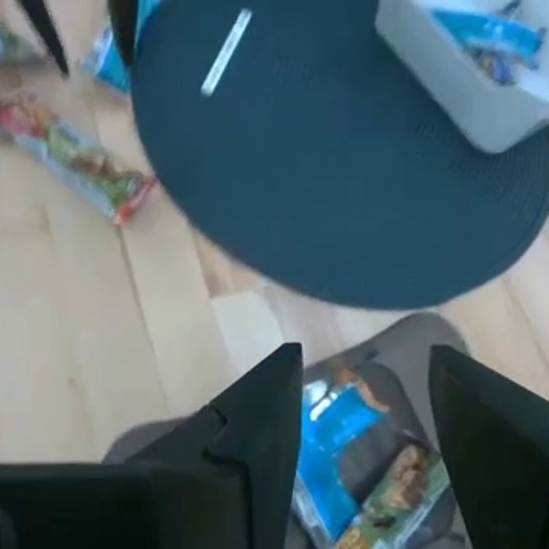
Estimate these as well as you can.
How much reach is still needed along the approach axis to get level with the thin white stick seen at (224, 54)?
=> 359 mm.
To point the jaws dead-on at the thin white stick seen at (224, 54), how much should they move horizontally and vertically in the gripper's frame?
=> Left: 92 mm / up: 86 mm.
